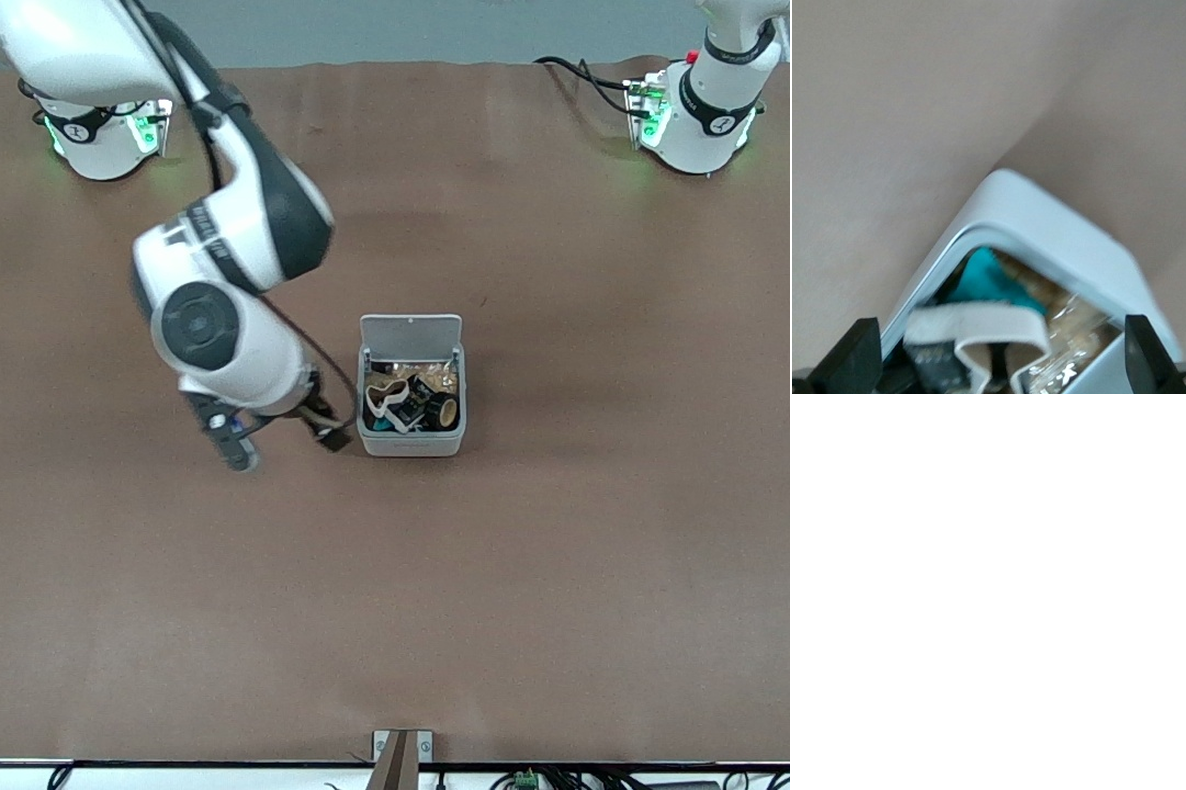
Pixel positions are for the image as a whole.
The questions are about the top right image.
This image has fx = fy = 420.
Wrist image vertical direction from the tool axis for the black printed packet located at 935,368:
Down.
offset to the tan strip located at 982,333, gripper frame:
Left: 1.6cm / down: 4.4cm / forward: 7.3cm.
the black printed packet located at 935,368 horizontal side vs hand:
Left.
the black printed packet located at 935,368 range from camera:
25.4cm.
